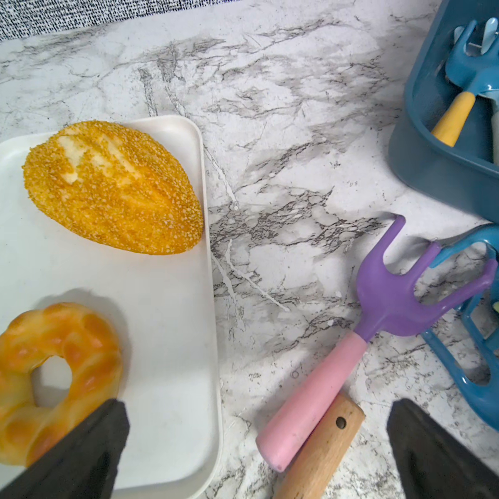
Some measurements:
Operator: To centre the white rectangular tray at x=173, y=346 in view, should the wrist camera pan right or left?
Robot: left
Operator: To crop the wooden handle out of this picture while leaving the seeded orange loaf in, which edge, left or right, should the crop come from?
Robot: right
Operator: For a person facing the camera, which one is on their left, the wooden handle or the seeded orange loaf?
Robot: the wooden handle
Operator: If the robot shifts sideways to the camera's right, does it go away from or toward the white rectangular tray at x=173, y=346?
Robot: away from
